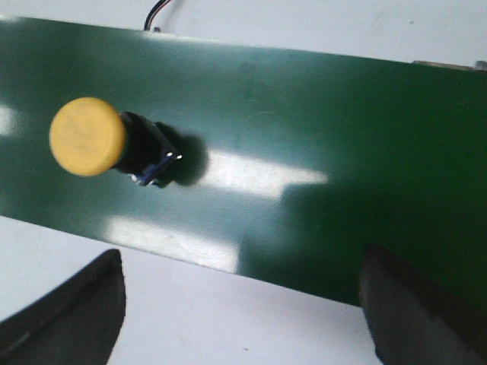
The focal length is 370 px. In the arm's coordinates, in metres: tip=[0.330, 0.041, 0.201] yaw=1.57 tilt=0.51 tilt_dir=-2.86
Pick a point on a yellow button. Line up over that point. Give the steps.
Yellow button: pixel (87, 133)
Going straight down, the gripper lands at: (279, 249)
Gap right in the picture ≈ -0.056 m
Gap up in the picture ≈ 0.048 m
Picture right, in the arm's axes = (cos(yaw), sin(yaw)) = (cos(1.57), sin(1.57)) = (0.001, 1.000)
Picture up, in the arm's axes = (-sin(yaw), cos(yaw)) = (-1.000, 0.001)
Move = gap right · picture right + gap up · picture up = -0.056 · (0.001, 1.000) + 0.048 · (-1.000, 0.001) = (-0.048, -0.056) m
Target = tip + move = (0.330, 0.041) + (-0.048, -0.056) = (0.282, -0.015) m
Distance to move = √((-0.048)² + (-0.056)²) = 0.074 m
Lined up before moving (within 0.02 m)? 0.074 ≥ 0.02, so no
